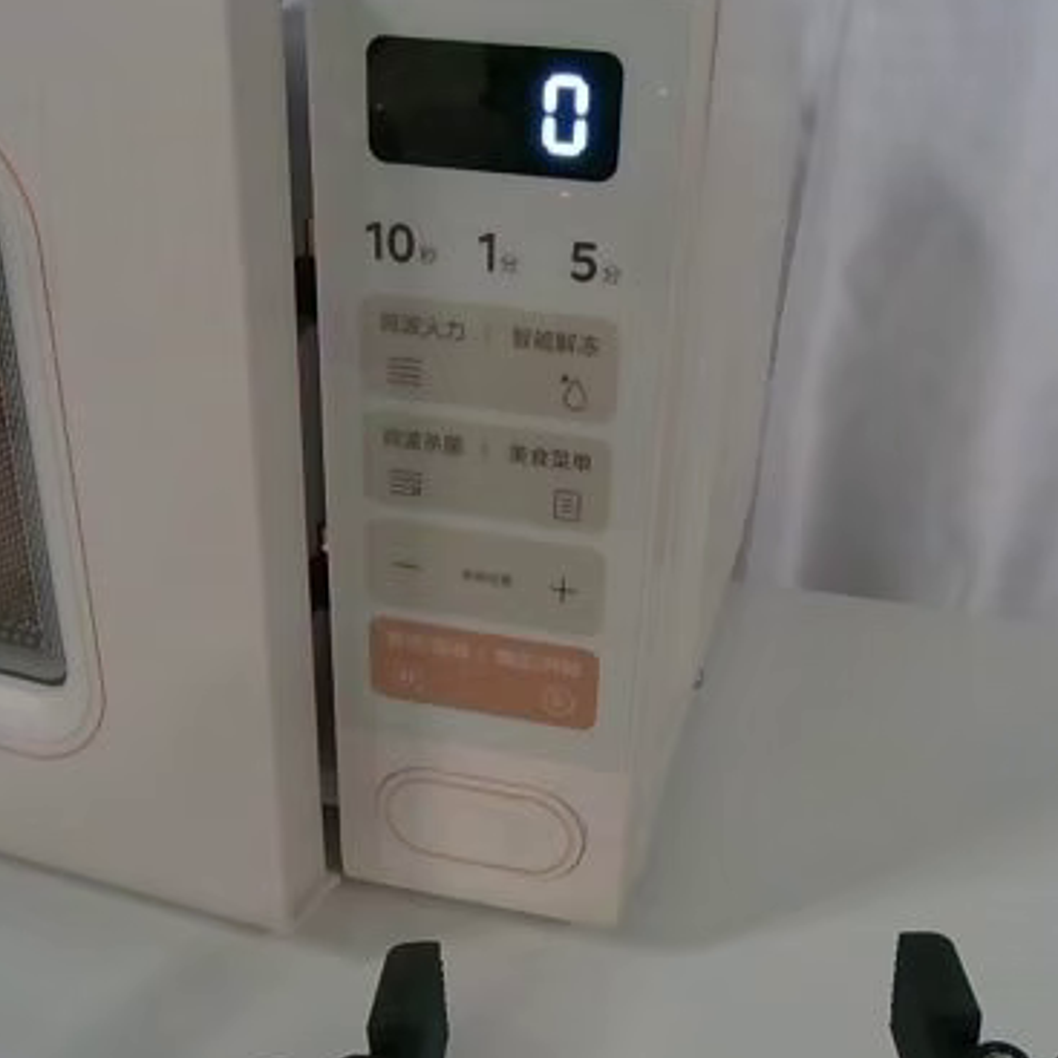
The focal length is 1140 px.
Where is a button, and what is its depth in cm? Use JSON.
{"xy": [482, 825], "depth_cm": 30.5}
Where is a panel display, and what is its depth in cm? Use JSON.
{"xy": [569, 108], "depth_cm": 22.3}
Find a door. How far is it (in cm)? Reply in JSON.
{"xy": [154, 332], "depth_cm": 24.6}
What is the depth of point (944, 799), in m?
0.404
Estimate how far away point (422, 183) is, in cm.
23.4
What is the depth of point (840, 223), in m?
0.551
